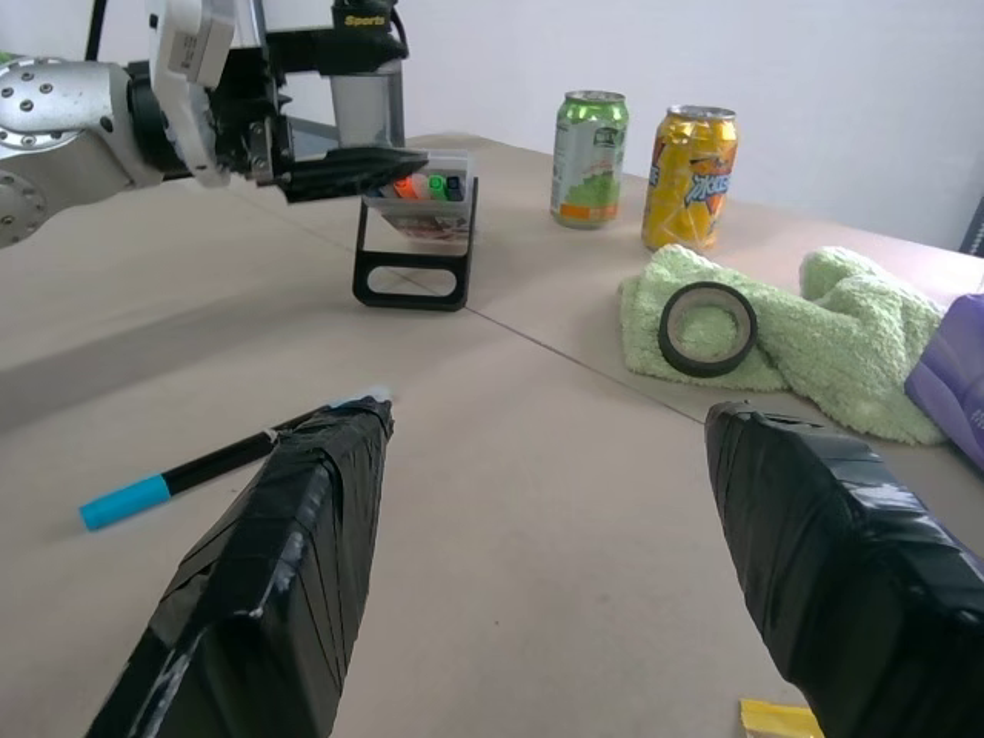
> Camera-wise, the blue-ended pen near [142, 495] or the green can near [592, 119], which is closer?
blue-ended pen
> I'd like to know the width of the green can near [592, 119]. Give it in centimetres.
5.8
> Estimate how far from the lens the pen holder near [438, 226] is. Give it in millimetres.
412
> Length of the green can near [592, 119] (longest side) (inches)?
4.4
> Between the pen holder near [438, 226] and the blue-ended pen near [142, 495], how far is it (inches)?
9.8
